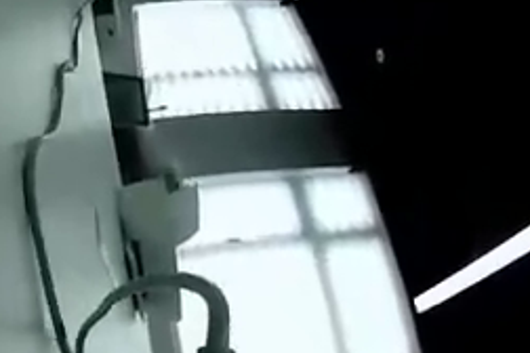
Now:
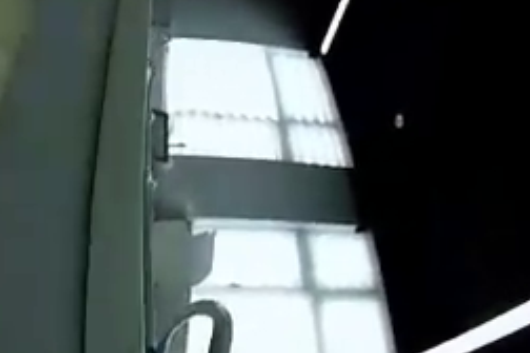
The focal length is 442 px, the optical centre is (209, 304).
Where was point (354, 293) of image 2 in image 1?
[355, 234]
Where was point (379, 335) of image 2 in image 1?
[385, 274]
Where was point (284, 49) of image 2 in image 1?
[256, 0]
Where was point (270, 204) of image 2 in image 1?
[259, 155]
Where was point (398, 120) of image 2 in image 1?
[379, 55]
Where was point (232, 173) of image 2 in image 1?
[218, 129]
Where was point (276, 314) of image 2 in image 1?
[278, 264]
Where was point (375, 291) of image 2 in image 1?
[376, 229]
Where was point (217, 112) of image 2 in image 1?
[196, 70]
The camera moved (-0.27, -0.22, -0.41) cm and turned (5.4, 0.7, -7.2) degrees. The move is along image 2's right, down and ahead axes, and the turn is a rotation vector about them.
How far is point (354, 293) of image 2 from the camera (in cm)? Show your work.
In image 1: (355, 234)
Lens distortion: too large to triangulate
Depth ≈ 311.5 cm
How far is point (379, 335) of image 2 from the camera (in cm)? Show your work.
In image 1: (385, 274)
Lens distortion: too large to triangulate
Depth ≈ 302.7 cm
